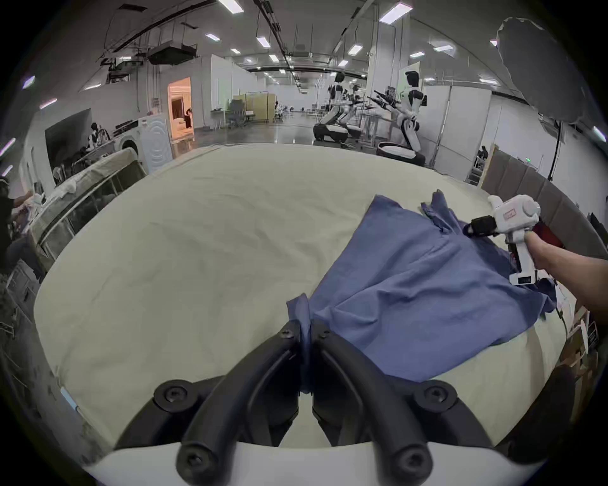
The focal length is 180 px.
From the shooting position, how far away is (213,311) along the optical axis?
181 millimetres

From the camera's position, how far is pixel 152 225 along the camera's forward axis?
294 mm

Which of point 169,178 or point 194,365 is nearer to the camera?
point 194,365

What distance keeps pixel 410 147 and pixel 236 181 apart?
2.68m

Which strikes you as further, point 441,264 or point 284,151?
point 284,151

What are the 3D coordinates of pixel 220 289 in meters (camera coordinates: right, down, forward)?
(-0.104, 0.058, 0.204)

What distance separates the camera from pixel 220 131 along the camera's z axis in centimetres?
485.1

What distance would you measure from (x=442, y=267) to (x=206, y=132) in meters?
7.00

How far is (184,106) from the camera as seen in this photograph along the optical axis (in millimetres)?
4438

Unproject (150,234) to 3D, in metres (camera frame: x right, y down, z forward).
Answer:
(-0.307, -0.018, 0.272)

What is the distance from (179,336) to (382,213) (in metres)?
0.40

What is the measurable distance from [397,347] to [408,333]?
0.02m

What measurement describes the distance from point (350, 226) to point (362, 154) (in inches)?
28.71

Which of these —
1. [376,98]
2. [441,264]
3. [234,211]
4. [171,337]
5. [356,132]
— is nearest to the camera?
[171,337]

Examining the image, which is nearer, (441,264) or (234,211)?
(441,264)

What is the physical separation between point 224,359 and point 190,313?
0.234ft

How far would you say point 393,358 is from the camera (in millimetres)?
134

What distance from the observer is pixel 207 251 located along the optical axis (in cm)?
25.2

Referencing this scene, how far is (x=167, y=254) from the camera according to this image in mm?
240

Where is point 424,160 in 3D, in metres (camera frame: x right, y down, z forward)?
(1.724, -1.200, 2.028)

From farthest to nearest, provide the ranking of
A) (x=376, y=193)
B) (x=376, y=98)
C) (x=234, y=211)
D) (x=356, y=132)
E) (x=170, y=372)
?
1. (x=356, y=132)
2. (x=376, y=98)
3. (x=376, y=193)
4. (x=234, y=211)
5. (x=170, y=372)

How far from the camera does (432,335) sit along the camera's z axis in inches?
5.68

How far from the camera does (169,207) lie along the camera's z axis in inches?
13.83
